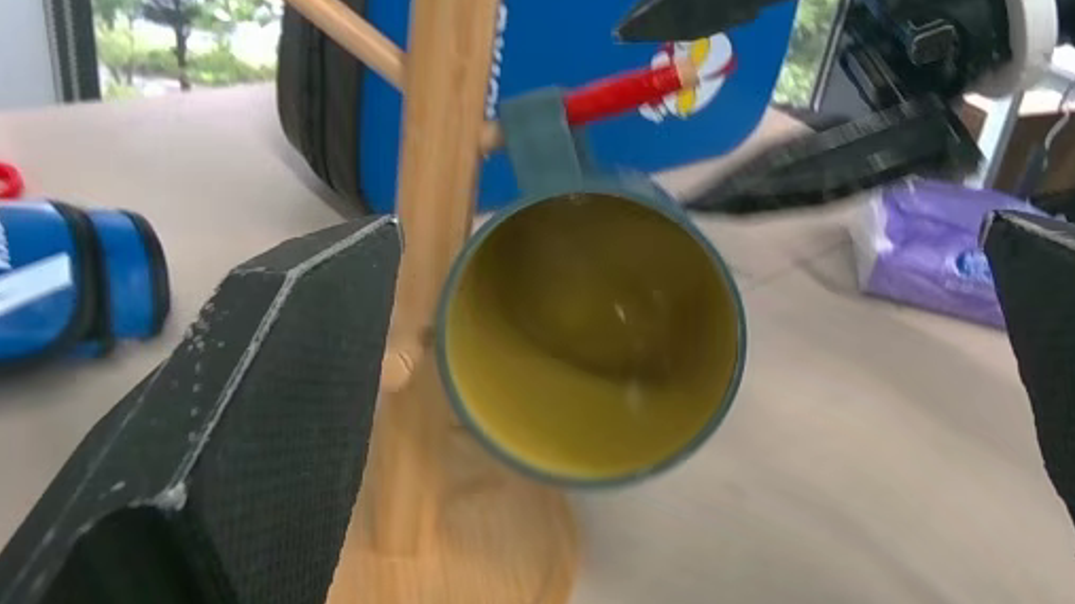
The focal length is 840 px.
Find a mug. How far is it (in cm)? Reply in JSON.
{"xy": [588, 321], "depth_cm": 26.2}
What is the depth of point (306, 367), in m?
0.07
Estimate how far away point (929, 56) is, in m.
0.25
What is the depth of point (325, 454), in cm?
7.7
